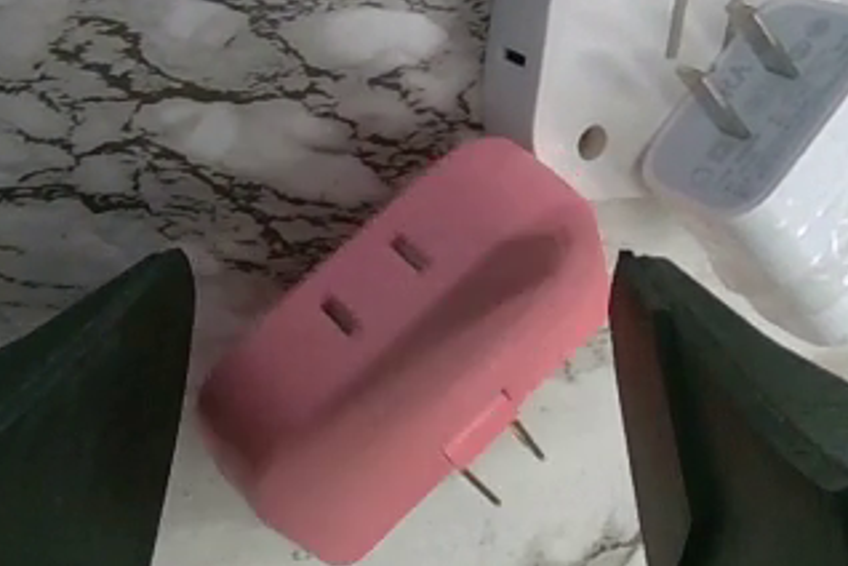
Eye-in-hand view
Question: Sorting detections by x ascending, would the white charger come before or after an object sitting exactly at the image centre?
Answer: after

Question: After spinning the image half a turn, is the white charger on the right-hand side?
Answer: no

